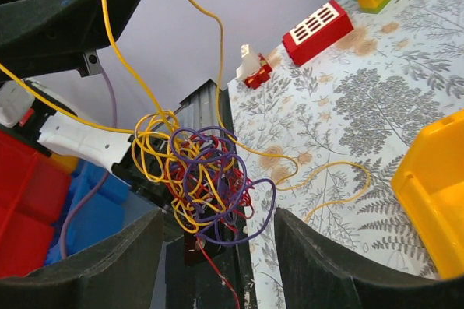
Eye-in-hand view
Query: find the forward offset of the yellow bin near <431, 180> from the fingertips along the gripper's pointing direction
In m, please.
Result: 0.084 m.
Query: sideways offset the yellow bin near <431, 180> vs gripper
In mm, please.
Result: Right: 182 mm.
